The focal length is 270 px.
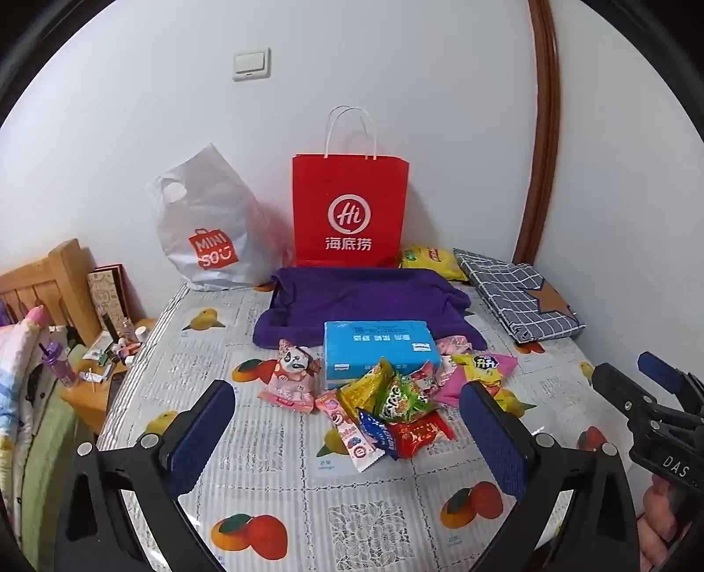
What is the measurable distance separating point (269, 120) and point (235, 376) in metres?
0.54

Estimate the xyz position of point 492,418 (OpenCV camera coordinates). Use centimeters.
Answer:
(5.1, 3.9, 7.9)

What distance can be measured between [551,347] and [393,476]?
42.7 centimetres

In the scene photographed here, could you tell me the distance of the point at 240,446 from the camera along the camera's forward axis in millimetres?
273

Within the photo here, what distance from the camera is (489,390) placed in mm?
310

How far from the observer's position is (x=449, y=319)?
1.518 ft

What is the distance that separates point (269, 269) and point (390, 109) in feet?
1.54

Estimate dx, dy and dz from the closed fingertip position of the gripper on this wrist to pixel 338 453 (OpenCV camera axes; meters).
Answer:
(-0.010, 0.134, 0.147)

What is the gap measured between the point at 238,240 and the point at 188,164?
0.18 m

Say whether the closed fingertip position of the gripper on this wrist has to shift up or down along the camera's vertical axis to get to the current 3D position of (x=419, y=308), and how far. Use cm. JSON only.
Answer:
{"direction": "up", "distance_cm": 3.0}

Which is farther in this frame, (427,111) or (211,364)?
(427,111)

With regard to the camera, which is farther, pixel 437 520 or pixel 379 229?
pixel 379 229

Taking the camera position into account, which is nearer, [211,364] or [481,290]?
[211,364]

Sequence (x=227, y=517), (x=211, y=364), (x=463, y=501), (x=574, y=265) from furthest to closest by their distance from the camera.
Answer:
(x=574, y=265)
(x=211, y=364)
(x=463, y=501)
(x=227, y=517)

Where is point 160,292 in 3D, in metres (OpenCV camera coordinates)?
(-0.578, -0.042, 0.691)

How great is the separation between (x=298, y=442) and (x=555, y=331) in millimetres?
534

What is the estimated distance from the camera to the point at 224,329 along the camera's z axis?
44.9cm

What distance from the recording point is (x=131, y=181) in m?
0.50

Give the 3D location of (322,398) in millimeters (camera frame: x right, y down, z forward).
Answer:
(-32, 118, 329)

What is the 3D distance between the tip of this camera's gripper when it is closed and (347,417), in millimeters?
192

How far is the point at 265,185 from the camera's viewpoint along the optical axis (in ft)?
1.90

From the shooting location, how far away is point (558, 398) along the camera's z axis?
0.33 m

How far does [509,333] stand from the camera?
464 mm

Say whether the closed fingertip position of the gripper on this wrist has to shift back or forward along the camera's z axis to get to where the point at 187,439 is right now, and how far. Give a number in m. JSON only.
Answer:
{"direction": "back", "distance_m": 0.064}

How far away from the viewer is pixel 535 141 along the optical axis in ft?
1.77

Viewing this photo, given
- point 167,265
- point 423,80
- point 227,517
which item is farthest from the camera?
point 167,265

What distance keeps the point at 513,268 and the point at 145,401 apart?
0.90 meters
